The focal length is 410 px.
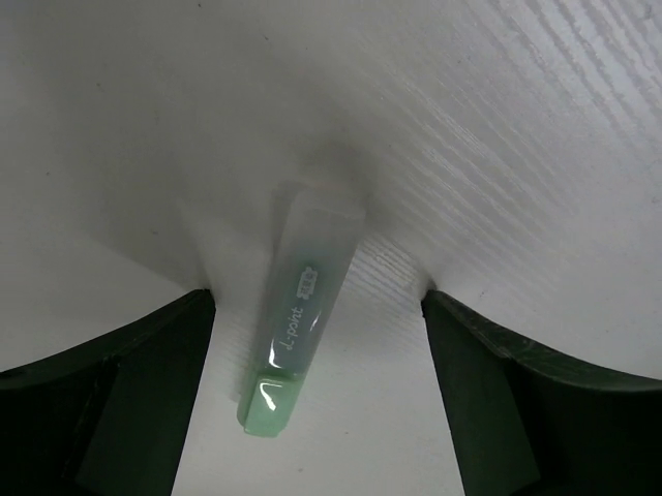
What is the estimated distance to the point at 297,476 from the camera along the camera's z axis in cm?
22.7

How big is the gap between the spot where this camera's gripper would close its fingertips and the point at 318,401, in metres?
0.063

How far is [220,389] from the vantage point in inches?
7.17

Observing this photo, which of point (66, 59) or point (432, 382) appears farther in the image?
point (432, 382)

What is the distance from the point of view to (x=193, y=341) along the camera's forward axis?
0.428ft

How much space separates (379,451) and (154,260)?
5.86 inches

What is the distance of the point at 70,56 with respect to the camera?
0.104 metres

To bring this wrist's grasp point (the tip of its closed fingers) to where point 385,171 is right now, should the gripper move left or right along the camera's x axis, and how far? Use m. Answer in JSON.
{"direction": "right", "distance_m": 0.021}

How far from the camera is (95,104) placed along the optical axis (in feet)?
0.363

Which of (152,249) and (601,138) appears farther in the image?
(152,249)

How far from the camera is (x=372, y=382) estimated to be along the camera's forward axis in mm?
177

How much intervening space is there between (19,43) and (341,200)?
0.094m

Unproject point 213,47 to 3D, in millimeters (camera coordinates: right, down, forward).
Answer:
(-30, -52, 102)

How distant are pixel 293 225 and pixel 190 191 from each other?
3.4cm

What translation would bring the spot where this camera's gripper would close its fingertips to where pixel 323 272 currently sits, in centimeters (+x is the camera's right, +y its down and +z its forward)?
(0.2, -1.0, -1.4)

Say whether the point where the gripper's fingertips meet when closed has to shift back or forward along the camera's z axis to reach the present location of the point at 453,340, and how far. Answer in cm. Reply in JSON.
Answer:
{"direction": "back", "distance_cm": 3.3}

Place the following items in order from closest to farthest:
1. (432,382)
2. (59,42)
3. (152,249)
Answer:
(59,42) → (152,249) → (432,382)

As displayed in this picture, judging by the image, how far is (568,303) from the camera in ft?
0.486

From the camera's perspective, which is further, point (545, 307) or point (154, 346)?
point (545, 307)

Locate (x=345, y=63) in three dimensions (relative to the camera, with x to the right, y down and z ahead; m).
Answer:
(0.003, -0.049, 0.103)

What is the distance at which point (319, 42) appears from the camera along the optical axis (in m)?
0.101

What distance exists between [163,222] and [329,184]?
0.185ft

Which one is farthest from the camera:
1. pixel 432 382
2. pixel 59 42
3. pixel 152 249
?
pixel 432 382

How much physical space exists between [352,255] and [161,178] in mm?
65

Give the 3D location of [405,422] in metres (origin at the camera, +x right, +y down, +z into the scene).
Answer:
(0.035, 0.081, 0.194)

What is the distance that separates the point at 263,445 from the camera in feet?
0.687

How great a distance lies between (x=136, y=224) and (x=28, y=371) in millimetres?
65
